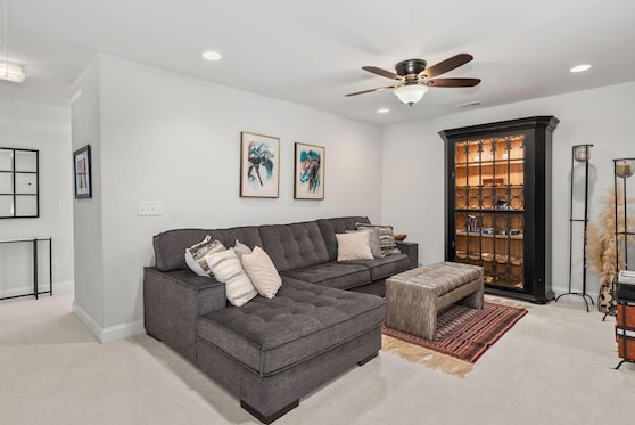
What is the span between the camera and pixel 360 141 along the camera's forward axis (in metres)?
5.65

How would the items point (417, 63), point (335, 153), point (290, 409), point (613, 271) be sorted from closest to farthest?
point (290, 409)
point (417, 63)
point (613, 271)
point (335, 153)

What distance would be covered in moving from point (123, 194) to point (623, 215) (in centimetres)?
518

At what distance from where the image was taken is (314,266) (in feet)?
13.4

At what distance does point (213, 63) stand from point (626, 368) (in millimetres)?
4102

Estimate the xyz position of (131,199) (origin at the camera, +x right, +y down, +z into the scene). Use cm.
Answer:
(-169, -11, 313)

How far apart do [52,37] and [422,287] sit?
11.9 feet

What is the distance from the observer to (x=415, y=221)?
570 cm

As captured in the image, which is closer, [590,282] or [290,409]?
[290,409]

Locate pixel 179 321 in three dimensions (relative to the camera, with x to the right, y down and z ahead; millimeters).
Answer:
(-1050, 825, 2646)

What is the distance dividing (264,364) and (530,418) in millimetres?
1542

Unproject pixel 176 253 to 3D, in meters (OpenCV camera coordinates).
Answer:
(-1.24, 0.36, 3.07)

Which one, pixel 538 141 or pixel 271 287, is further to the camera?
pixel 538 141

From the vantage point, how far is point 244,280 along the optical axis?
2667 millimetres

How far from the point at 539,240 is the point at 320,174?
2.81 metres

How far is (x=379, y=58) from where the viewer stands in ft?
10.2

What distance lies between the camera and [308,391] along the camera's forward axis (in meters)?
2.17

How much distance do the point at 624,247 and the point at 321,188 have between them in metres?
3.52

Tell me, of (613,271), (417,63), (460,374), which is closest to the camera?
(460,374)

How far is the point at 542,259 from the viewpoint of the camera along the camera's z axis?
4244mm

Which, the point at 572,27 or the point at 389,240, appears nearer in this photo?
the point at 572,27

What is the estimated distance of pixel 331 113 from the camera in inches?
202

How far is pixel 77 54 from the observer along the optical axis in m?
2.92
